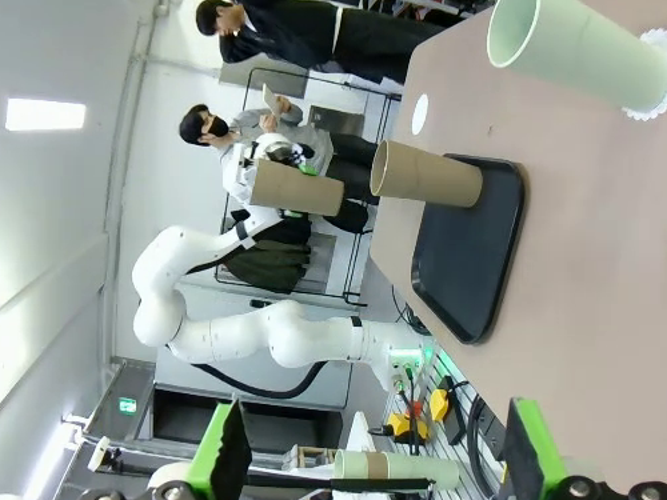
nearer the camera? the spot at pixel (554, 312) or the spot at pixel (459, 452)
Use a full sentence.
Measured from the camera, the closer of the spot at pixel (554, 312) and the spot at pixel (459, 452) is the spot at pixel (554, 312).

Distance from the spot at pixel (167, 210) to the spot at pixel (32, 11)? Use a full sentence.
As the crow flies, the spot at pixel (32, 11) to the spot at pixel (167, 210) is 2.52 m.

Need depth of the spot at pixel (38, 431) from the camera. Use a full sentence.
Looking through the camera, the spot at pixel (38, 431) is about 2.99 m away.

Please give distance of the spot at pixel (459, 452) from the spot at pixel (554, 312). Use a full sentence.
The estimated distance from the spot at pixel (554, 312) to the spot at pixel (459, 452) is 0.55 m.

